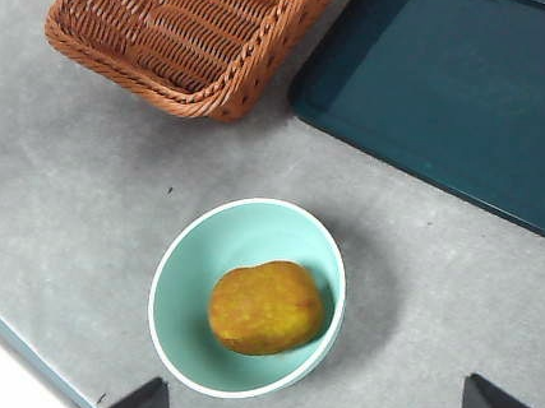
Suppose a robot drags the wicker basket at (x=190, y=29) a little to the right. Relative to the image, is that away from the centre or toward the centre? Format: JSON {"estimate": "toward the centre"}
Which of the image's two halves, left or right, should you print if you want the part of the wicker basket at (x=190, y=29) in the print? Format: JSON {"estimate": "left"}
